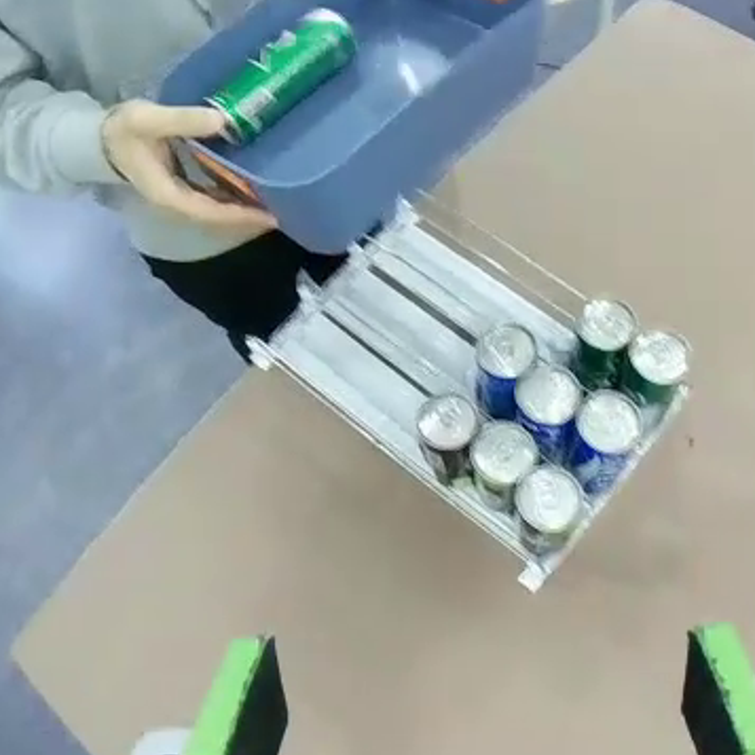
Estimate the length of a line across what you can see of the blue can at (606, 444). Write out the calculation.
Real size ~ 4.9 cm
Opposite edges: (575, 430), (631, 455)
Size in the image = sqrt((631 - 575)**2 + (455 - 430)**2) = 61 px
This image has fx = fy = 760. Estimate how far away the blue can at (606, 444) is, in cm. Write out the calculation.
Depth = focal length * real size / size in the image = 760 * 4.9 / 61 = 61.0 cm
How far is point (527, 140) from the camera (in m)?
0.881
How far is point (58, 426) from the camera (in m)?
1.727
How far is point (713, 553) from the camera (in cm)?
69.4
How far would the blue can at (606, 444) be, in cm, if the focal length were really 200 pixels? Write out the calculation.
Depth = focal length * real size / size in the image = 200 * 4.9 / 61 = 16.1 cm
